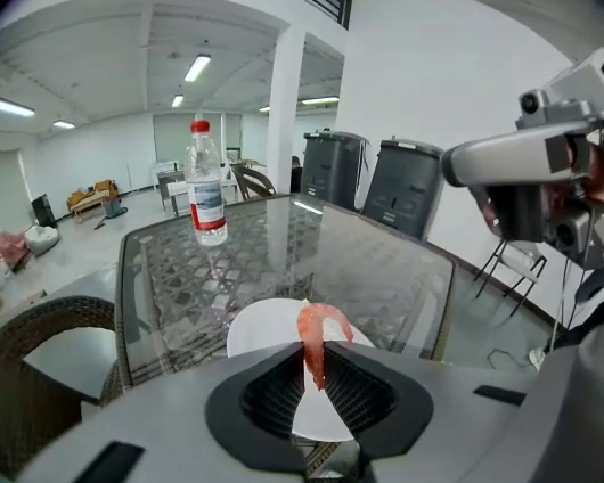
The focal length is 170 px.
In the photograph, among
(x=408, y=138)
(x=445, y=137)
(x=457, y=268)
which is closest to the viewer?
(x=457, y=268)

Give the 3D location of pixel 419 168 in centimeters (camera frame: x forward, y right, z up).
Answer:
(104.7, 83.0, 54.6)

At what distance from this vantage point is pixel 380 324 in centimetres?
20.9

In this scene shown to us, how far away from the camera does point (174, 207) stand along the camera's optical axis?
1454 millimetres

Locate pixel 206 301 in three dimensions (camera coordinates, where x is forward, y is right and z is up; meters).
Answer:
(0.222, -0.138, -0.083)

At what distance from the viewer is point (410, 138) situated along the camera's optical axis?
159.3cm

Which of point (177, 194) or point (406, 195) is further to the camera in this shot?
point (177, 194)

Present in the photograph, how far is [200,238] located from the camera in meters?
0.314

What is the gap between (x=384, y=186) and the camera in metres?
1.290

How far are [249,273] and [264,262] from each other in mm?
41

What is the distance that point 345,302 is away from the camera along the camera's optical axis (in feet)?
0.795

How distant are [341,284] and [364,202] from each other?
1.953 meters

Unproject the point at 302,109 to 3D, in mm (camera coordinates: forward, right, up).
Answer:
(4602, -22, 3979)

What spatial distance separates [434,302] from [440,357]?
11.9 centimetres

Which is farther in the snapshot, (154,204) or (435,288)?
(154,204)

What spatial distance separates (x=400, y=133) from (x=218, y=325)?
2340 millimetres

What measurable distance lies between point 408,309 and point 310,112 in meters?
5.756

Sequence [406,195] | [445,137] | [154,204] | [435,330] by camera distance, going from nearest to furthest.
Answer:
[435,330]
[406,195]
[445,137]
[154,204]

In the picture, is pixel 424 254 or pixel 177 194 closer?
pixel 424 254

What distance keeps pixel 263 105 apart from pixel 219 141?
184.8 cm

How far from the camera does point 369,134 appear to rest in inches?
75.82

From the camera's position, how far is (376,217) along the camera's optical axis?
4.627 ft

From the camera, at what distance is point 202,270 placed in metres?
0.276
